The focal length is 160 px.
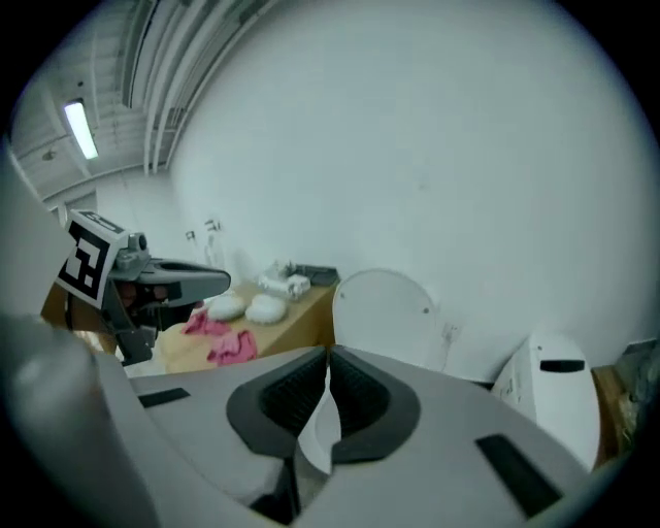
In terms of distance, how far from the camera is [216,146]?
0.989 metres

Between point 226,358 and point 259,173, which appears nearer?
point 226,358

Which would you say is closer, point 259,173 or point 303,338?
point 303,338

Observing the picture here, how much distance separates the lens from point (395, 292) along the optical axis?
0.445 metres

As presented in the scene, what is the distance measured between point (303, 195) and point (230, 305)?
627 mm

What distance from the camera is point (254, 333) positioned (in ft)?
1.629

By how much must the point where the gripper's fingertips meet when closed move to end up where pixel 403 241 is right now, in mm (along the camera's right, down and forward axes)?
(304, -147, 487)

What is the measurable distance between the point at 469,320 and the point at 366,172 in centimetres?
78.8

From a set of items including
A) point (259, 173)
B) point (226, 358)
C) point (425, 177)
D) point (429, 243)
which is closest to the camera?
point (226, 358)

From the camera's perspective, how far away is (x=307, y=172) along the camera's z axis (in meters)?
0.690

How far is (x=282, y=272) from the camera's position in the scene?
87.4cm

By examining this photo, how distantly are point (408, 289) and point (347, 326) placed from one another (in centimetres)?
27.8

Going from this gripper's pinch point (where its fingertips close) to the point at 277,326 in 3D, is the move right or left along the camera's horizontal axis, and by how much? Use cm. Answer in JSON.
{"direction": "left", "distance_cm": 18.4}

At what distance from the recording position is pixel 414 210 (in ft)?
1.740

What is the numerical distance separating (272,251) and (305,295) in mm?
496

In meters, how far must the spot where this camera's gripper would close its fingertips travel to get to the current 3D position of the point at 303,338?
0.536

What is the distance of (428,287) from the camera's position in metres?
0.599

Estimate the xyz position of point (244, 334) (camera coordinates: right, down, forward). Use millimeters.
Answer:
(-304, 248, 485)

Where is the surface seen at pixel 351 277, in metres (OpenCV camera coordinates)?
(0.068, 0.043, 0.510)

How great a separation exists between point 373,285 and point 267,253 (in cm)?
85.0

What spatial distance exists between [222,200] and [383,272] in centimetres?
147.8

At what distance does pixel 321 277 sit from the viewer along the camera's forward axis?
80.6 cm

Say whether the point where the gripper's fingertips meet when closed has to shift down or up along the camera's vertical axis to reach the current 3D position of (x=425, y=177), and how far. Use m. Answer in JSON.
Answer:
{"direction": "up", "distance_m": 0.366}

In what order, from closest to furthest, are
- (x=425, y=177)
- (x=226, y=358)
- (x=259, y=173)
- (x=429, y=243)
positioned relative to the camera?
(x=226, y=358)
(x=425, y=177)
(x=429, y=243)
(x=259, y=173)

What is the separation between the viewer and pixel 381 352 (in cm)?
53.3

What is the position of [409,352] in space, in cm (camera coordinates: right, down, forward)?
(27.4, 30.2, 46.2)

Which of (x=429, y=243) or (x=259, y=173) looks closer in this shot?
(x=429, y=243)
